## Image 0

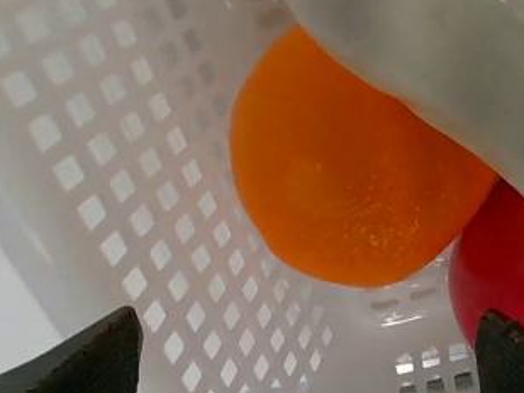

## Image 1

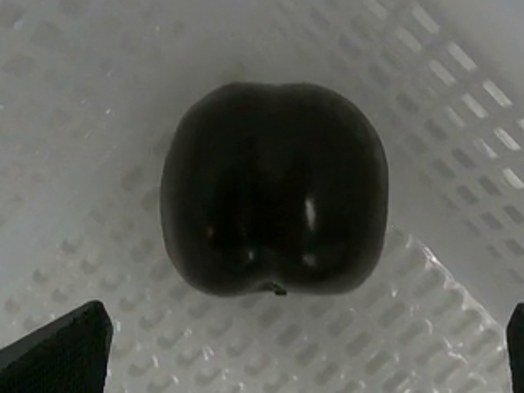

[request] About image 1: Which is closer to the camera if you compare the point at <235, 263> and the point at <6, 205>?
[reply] the point at <235, 263>
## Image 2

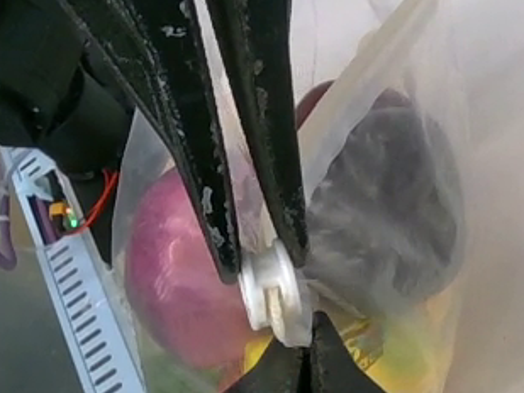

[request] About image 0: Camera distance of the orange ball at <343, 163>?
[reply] 16 centimeters
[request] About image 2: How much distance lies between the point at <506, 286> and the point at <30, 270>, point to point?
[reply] 35 centimeters
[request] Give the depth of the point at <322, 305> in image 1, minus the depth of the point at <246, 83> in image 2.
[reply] 11 centimeters
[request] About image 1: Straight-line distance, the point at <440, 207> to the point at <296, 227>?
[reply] 7 centimeters
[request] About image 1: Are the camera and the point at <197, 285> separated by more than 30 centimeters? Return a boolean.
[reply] false
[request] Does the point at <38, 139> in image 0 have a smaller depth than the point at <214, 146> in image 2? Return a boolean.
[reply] false
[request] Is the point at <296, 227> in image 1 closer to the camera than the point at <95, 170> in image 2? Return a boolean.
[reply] true
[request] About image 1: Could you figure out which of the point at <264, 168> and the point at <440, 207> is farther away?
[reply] the point at <440, 207>
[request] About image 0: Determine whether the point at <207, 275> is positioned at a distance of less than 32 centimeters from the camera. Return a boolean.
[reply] true
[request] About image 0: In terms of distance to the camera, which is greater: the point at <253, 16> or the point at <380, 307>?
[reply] the point at <380, 307>
